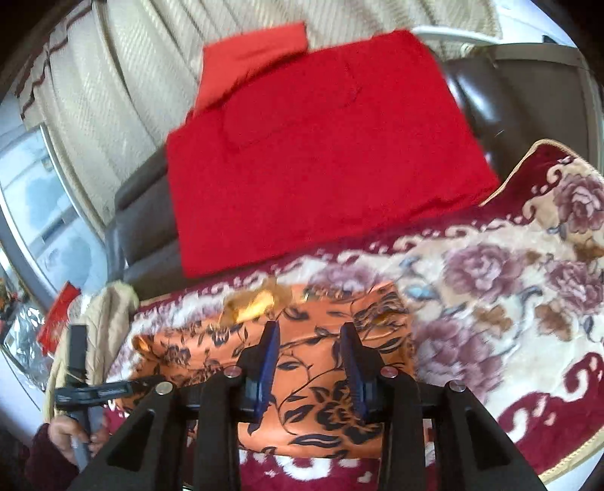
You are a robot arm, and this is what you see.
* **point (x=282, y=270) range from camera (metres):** 0.49
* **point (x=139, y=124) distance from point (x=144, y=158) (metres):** 0.18
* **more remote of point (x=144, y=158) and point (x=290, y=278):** point (x=144, y=158)
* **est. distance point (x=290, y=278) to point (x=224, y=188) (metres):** 0.36
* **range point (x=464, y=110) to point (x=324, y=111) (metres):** 0.42
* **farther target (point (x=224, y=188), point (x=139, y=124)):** point (x=139, y=124)
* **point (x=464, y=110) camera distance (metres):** 0.44
